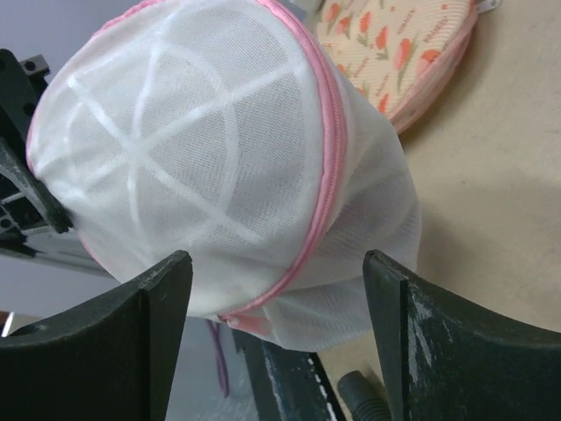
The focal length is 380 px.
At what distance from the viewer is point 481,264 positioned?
0.786ft

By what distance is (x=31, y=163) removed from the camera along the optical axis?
19.5cm

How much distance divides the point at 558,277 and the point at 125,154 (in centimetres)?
22.0

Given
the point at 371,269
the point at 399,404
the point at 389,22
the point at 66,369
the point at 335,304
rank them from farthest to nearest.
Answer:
the point at 389,22, the point at 335,304, the point at 371,269, the point at 399,404, the point at 66,369

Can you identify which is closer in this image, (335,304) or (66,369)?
(66,369)

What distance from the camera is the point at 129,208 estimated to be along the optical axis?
0.536ft

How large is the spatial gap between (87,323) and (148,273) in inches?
1.48

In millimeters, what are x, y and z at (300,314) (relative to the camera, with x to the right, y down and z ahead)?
(10, 51, 188)

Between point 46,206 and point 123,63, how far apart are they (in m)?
0.08

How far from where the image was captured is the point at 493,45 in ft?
0.92

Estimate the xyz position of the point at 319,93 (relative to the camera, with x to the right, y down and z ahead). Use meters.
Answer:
(0.015, -0.044, 0.143)

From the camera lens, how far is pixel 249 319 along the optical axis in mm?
186

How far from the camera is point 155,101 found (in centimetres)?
15.4

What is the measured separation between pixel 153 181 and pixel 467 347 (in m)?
0.13

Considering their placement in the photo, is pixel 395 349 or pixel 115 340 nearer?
pixel 115 340

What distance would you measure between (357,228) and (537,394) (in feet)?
0.41

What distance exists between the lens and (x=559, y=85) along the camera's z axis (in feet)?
0.74

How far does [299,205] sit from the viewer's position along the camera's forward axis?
14.9 cm

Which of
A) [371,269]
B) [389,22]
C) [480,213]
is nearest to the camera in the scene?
[371,269]

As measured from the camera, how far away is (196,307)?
0.17 m

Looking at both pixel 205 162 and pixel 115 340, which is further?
pixel 205 162

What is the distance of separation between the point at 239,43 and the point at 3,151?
0.15 m

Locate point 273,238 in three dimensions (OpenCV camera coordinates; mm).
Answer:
(-3, 11, 153)
